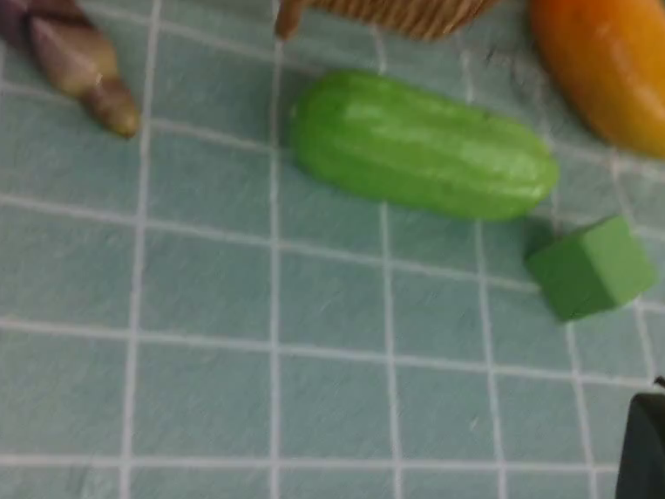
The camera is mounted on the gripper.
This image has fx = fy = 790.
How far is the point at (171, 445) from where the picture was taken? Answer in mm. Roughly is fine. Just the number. 259
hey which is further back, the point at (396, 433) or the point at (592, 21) point at (592, 21)
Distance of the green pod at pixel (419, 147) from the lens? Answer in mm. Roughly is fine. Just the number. 296
